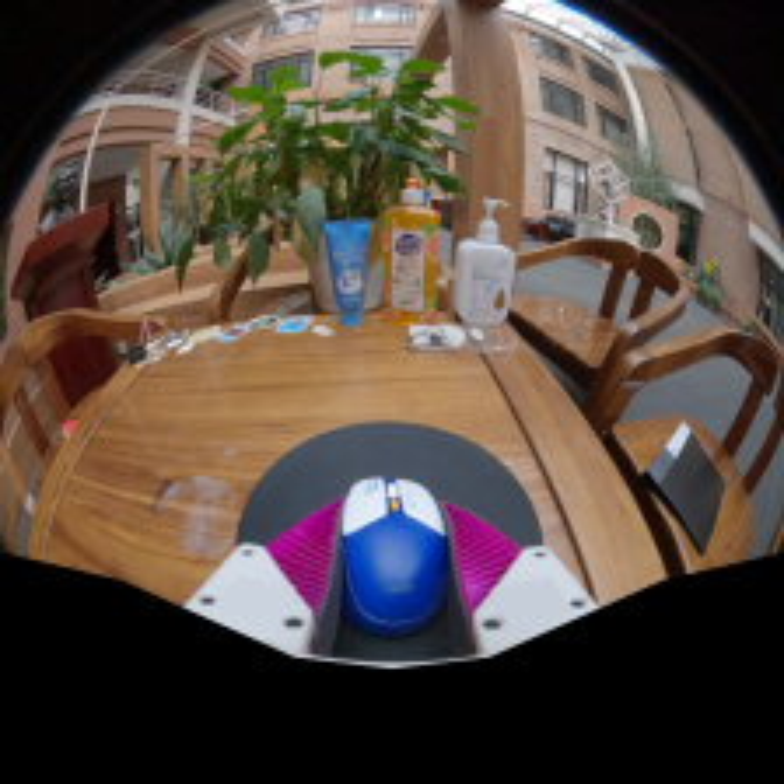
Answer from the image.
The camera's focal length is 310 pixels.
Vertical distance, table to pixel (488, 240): 135 mm
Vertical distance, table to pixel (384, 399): 0 mm
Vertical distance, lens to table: 188 mm
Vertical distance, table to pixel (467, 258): 106 mm
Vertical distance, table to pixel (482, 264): 100 mm
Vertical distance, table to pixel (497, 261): 107 mm
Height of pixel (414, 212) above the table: 170 mm
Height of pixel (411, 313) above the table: 22 mm
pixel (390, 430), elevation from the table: 0 mm
